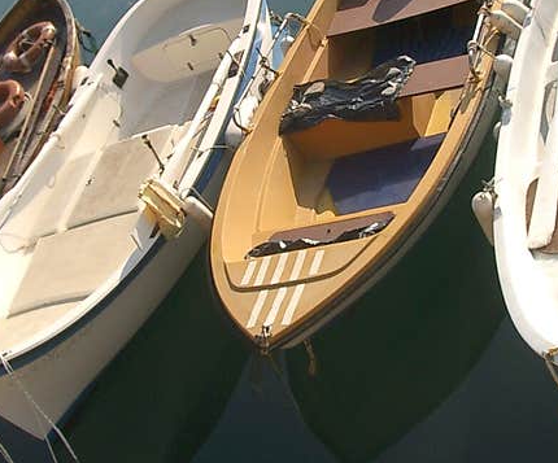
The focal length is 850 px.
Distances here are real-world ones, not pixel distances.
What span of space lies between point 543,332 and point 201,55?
9.74 metres

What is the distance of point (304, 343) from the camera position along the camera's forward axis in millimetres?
10172

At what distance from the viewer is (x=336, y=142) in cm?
1154

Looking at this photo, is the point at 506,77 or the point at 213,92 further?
the point at 213,92

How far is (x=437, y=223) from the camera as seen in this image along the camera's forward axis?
1103 cm

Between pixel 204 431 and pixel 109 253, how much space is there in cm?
274

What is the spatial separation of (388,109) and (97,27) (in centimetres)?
1059

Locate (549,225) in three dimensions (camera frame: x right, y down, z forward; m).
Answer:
(2.56, -0.06, 7.99)

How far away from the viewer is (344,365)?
10219 millimetres

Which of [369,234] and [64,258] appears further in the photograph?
[64,258]

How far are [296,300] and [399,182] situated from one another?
9.19 feet

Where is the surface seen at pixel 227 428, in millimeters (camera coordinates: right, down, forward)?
(-595, 2308, 10274)

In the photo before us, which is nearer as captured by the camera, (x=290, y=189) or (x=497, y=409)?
(x=497, y=409)

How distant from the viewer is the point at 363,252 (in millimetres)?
8979

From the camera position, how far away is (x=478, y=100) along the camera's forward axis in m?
10.6

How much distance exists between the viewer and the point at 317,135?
1149 centimetres

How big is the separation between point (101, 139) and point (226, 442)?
6166 millimetres

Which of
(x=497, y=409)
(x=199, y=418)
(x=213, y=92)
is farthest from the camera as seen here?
(x=213, y=92)

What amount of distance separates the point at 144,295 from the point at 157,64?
216 inches

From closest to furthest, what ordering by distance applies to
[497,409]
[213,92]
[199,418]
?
[497,409]
[199,418]
[213,92]

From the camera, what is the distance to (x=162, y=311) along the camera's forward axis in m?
11.8

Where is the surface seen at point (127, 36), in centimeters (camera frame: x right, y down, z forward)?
(-272, -351, 1530)

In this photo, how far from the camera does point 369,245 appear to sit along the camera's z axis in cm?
902
